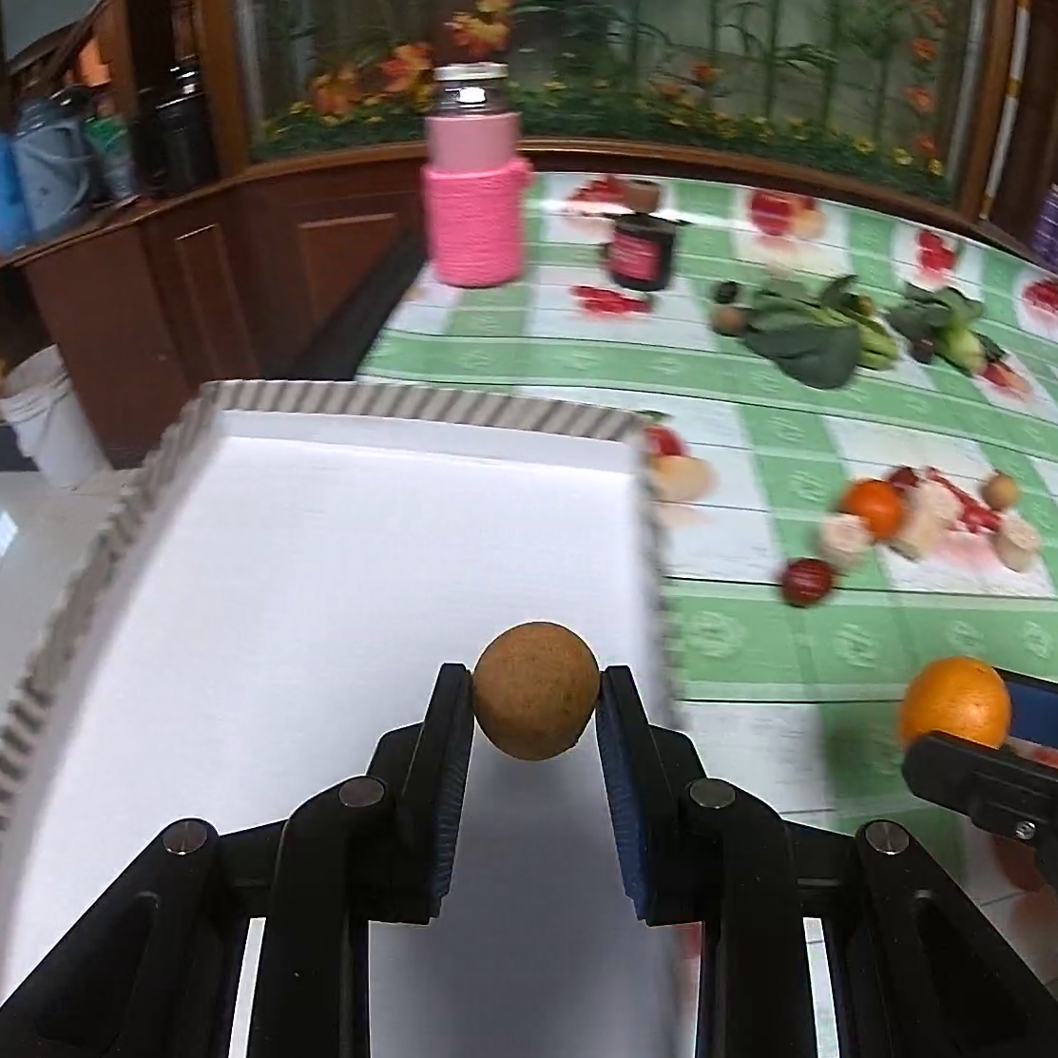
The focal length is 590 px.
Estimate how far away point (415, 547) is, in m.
0.251
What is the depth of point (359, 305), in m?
0.419
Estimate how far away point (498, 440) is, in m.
0.286
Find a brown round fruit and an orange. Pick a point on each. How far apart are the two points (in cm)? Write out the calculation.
Brown round fruit: pixel (536, 678), depth: about 11.0 cm
Orange: pixel (953, 695), depth: about 11.6 cm
Gap in the image plane: about 10.5 cm
Depth gap = 11.6 - 11.0 = 0.6 cm
Straight-line distance = sqrt(gap in the image plane^2 + depth gap^2) = sqrt(10.5^2 + 0.6^2) = 10.5 cm
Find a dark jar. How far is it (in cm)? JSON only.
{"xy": [642, 248], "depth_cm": 42.6}
